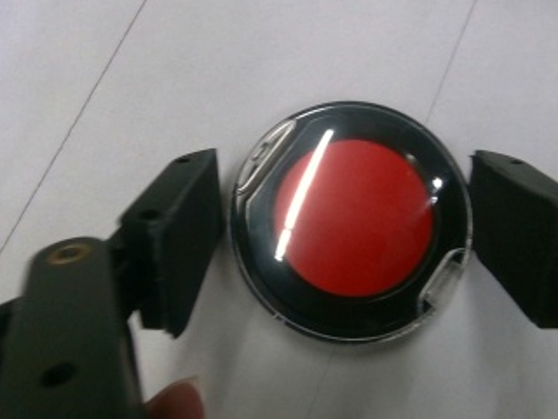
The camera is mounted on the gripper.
Work out how far the round red disc is from the camera's viewpoint. Answer: About 0.10 m
Measured side to side, is the round red disc larger than 0.02 m? Write 1 for yes and 0 for no. Answer: 1
